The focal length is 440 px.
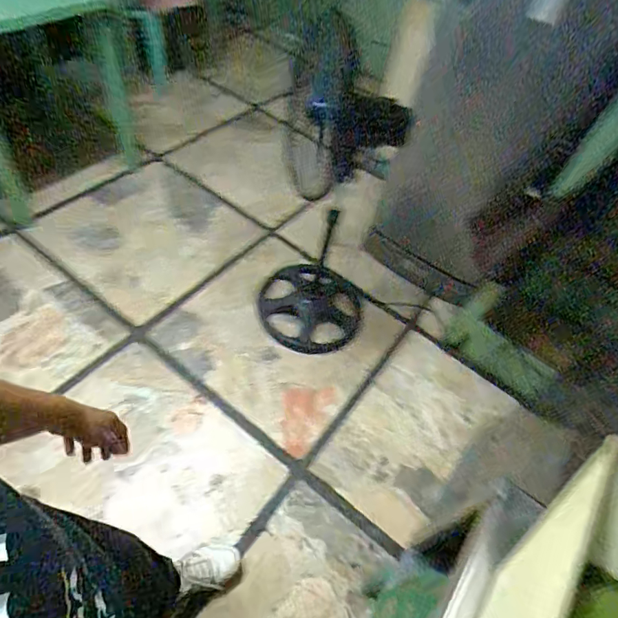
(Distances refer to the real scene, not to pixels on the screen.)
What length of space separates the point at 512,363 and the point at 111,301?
1433mm

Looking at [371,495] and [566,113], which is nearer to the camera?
[566,113]

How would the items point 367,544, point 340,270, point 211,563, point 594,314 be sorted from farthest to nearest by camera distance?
point 340,270
point 594,314
point 367,544
point 211,563

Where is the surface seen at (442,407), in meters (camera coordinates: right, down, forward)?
(0.443, 0.329, 1.449)

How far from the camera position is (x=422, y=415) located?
1.434 meters

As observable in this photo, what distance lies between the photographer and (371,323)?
1626 mm

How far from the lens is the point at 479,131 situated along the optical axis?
1.307 meters

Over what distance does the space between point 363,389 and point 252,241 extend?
0.743 m

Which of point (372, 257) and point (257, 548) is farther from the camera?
point (372, 257)

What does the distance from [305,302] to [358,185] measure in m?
0.453

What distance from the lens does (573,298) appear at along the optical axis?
1391mm

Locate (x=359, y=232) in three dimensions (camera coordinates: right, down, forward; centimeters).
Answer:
(18.7, -28.1, 160.8)

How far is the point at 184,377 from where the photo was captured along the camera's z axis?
1.458m

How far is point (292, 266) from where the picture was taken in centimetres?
170.9

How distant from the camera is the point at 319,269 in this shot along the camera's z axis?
5.525ft

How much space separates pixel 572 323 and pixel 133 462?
55.61 inches

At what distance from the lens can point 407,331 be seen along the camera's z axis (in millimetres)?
1613

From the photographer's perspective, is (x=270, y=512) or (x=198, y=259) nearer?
(x=270, y=512)

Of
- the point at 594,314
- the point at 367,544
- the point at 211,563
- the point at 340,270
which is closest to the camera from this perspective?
the point at 211,563

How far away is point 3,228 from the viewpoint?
6.700ft

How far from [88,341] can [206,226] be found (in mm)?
642

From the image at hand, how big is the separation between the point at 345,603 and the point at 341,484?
0.296 meters

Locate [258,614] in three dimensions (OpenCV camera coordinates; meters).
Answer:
(-0.125, 0.753, 1.074)
